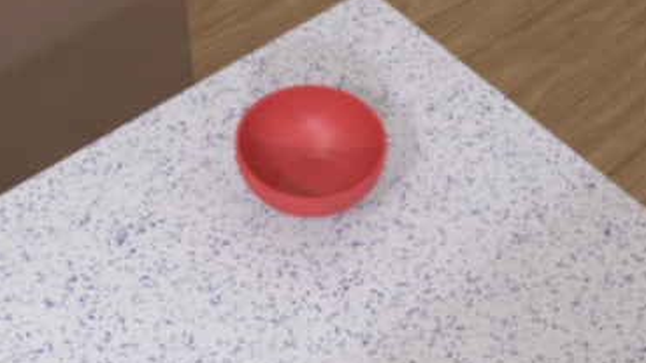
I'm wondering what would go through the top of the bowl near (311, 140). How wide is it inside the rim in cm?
11.9 centimeters
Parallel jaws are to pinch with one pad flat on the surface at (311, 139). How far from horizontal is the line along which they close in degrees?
52 degrees
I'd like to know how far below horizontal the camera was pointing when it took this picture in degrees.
52 degrees
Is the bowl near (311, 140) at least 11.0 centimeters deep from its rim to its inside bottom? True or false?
false
